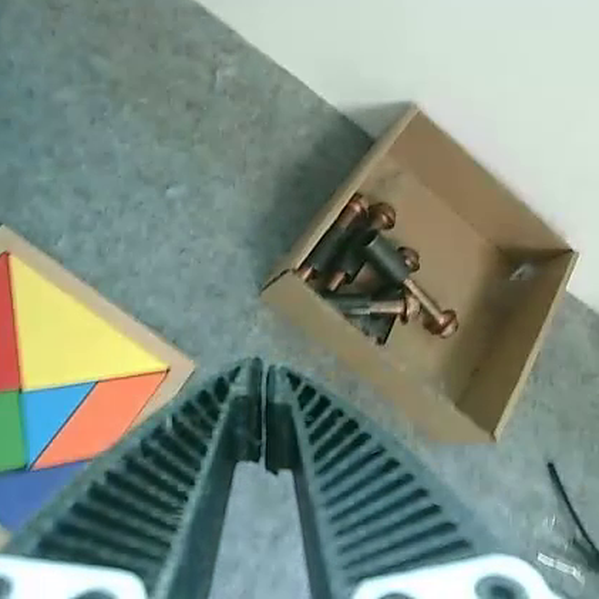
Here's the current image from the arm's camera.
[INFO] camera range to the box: 46.9 cm
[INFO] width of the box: 15.6 cm
